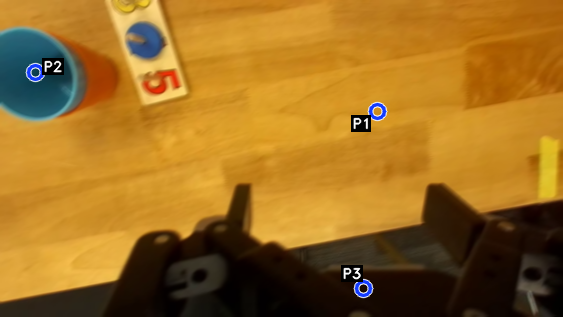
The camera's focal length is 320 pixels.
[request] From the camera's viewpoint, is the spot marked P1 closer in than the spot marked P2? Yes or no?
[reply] No
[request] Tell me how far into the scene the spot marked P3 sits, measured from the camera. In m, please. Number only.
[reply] 0.088
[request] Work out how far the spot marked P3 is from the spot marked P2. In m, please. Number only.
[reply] 0.387
